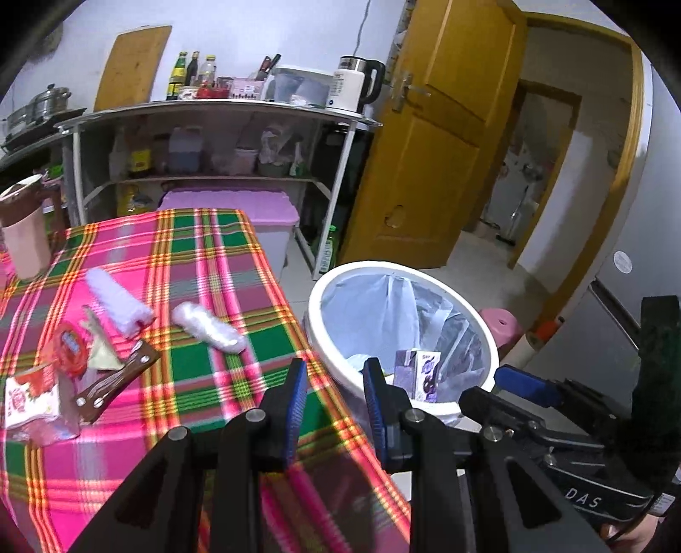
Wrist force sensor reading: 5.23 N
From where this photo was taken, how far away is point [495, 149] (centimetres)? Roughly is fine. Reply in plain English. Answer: Depth: 115cm.
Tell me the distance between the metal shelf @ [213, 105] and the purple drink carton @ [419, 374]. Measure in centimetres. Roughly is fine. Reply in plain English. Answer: About 91cm.
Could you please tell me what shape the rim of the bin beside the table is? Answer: The rim of the bin is round.
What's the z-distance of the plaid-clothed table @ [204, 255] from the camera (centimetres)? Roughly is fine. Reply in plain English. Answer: It's roughly 31cm from the lens.
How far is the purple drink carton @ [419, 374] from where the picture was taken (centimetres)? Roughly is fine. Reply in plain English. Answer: 30cm, roughly.
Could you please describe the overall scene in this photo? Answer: The photo shows an indoor room with a table covered by a colourful plaid cloth, on which several small items are scattered. Next to the table is a lined bin, and behind it are a metal shelf unit holding bottles and containers and an open wooden door. Black gripper parts appear in the foreground.
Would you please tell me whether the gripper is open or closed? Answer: It is open.
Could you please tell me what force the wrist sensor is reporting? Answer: The wrist force sensor is reporting 5.23 N.
